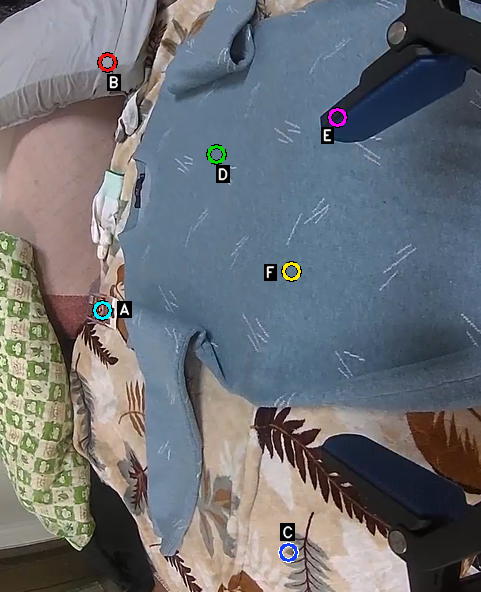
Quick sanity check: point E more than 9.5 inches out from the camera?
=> no
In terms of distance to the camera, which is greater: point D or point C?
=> point D
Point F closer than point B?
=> yes
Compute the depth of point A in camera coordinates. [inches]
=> 24.6 inches
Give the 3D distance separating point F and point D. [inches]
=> 8.5 inches
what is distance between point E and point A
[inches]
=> 24.0 inches
